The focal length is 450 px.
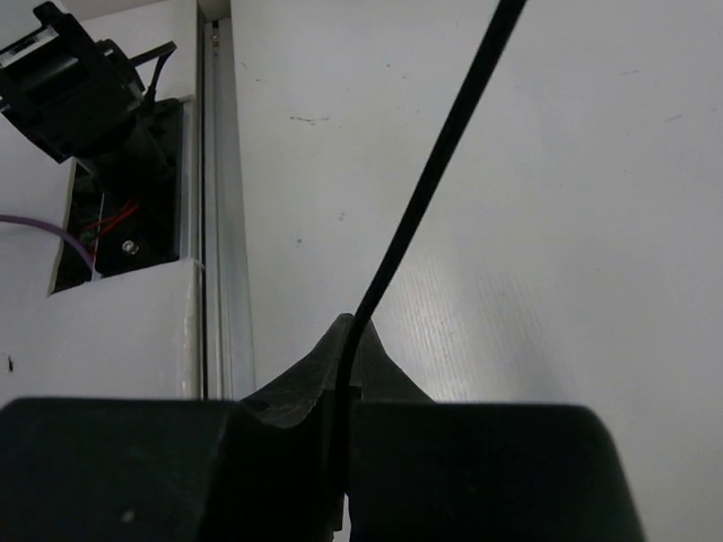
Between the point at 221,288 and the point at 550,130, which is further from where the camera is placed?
the point at 550,130

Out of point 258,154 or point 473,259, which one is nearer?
point 473,259

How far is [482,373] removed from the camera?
29.3 centimetres

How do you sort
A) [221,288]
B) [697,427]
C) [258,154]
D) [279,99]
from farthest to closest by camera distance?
[279,99] > [258,154] > [221,288] > [697,427]

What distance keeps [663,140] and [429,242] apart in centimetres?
21.5

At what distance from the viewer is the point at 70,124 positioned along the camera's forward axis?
30.1cm

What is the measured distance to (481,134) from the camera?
1.285 ft

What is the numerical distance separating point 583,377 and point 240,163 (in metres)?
0.341

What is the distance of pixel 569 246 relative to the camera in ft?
1.079

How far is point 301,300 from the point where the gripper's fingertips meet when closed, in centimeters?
19.4

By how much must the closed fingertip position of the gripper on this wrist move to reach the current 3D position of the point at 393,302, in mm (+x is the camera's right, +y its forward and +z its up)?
(22, 177, -6)

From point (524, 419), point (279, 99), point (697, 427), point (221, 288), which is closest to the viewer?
point (524, 419)

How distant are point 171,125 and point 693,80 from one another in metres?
0.491

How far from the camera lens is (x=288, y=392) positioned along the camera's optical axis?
0.268 ft

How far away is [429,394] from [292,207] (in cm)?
19.4

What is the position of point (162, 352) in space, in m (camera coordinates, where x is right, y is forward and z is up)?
(-0.155, 0.326, -0.063)

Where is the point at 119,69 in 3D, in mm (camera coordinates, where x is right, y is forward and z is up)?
(-178, 309, 140)

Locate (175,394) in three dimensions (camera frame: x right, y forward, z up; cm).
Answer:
(-13.7, 30.9, -8.9)

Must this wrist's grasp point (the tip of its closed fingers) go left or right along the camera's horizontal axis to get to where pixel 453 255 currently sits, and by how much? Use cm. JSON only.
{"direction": "right", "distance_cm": 6.8}

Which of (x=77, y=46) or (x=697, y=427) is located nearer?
(x=697, y=427)

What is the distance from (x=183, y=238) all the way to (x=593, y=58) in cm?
41.4

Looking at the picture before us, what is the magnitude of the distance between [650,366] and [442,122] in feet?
0.847

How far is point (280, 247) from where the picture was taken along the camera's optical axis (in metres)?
0.362

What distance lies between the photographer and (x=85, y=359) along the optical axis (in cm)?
33.2

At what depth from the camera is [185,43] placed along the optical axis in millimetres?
506

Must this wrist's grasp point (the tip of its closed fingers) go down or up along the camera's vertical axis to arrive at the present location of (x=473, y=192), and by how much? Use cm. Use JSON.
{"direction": "up", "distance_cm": 8.1}

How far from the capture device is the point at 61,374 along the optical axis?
0.329m
